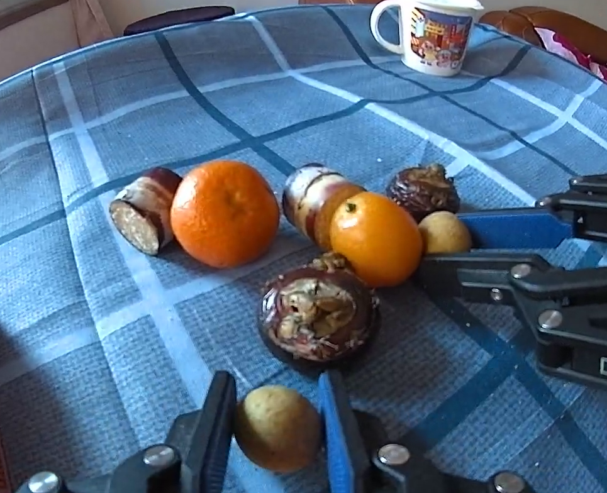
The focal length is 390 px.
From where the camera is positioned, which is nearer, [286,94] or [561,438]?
[561,438]

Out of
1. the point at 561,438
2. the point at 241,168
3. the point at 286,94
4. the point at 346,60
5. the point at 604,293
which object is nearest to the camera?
the point at 604,293

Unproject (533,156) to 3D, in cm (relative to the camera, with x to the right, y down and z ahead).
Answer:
(18.9, -7.8, 26.9)

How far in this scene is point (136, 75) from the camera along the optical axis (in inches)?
12.03

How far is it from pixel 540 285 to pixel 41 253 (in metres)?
0.230

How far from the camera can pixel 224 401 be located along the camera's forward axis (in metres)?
0.098

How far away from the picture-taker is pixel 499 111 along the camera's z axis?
1.086ft

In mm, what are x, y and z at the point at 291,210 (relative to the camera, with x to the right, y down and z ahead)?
(-5, -16, 174)

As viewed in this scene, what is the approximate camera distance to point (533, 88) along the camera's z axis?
1.159ft

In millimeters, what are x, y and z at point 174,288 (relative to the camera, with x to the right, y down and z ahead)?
(-56, 18, 161)

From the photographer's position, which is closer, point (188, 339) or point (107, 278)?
point (188, 339)

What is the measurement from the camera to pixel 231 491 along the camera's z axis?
0.330 feet

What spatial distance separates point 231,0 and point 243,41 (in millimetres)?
2162

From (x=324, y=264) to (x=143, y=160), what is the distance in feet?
0.535

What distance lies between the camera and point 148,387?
0.412ft

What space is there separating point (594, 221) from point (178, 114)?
29.1 centimetres

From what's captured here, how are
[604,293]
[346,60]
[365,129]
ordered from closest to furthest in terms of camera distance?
[604,293] < [365,129] < [346,60]

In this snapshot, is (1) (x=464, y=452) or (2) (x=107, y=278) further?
(2) (x=107, y=278)

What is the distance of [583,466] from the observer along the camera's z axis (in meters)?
0.101

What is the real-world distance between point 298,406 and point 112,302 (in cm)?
10.1

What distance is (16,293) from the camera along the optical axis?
15.8 centimetres

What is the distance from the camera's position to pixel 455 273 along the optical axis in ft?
0.456

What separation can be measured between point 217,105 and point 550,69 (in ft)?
1.260
